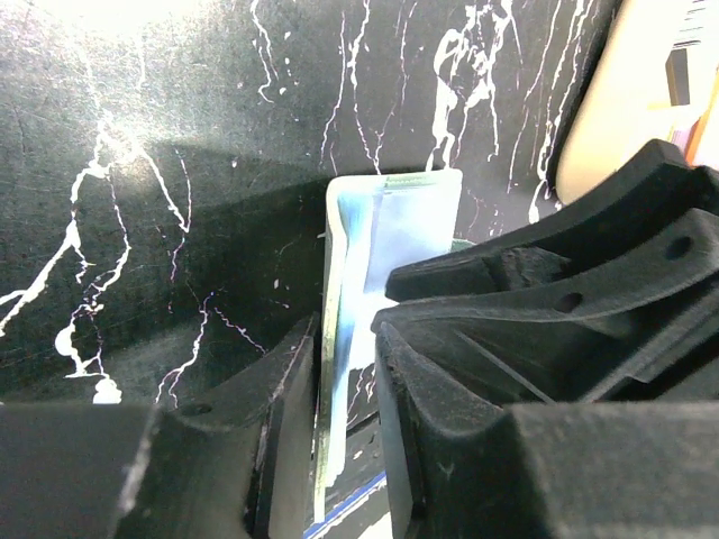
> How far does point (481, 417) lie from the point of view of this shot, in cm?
7.0 centimetres
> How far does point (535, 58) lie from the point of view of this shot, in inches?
9.9 inches
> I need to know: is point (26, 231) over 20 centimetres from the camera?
no
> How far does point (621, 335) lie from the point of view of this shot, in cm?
13.6 centimetres
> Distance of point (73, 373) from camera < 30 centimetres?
yes
